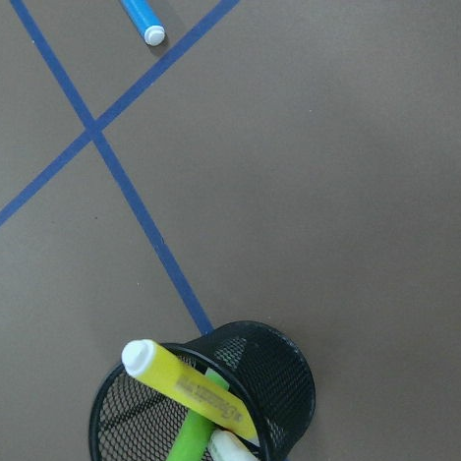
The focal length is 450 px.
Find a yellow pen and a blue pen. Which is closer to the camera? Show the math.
Yellow pen: pixel (148, 363), depth ~ 18.4 cm
Blue pen: pixel (148, 25), depth ~ 30.7 cm
Comparison: 18.4 < 30.7
Answer: yellow pen
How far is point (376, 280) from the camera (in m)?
0.259
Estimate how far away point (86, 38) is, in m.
0.343
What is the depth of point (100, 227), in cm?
33.4
